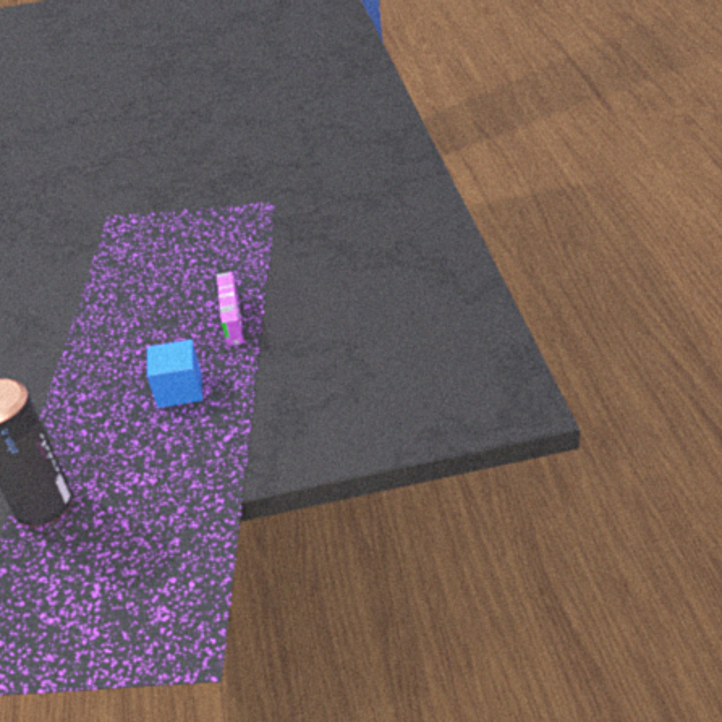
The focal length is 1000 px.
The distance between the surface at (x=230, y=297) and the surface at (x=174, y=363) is 0.12 m.
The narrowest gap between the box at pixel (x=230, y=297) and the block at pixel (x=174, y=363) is 0.04 m.
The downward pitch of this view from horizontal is 41°.
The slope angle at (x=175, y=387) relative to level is 90°.
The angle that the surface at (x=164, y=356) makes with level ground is 0°.
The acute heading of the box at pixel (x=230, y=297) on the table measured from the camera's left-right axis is 81°.
